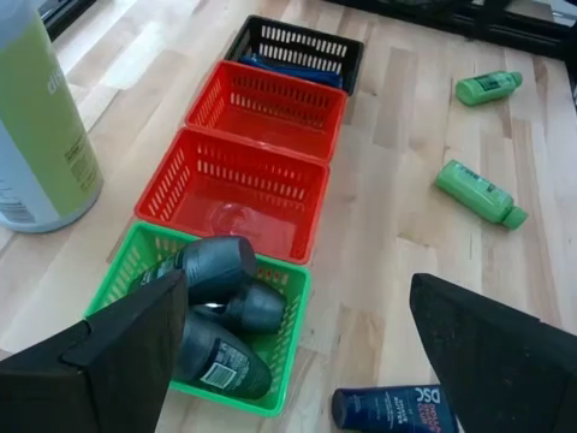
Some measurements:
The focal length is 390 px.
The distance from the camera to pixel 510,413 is 72 mm.
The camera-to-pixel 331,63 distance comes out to 524 mm.
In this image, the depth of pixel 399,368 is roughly 337 mm.
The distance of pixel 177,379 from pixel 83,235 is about 188 mm.
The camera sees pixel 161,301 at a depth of 84 mm.
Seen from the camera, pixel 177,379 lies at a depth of 253 mm.
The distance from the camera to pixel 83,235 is 362 mm.
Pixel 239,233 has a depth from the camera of 386 mm.
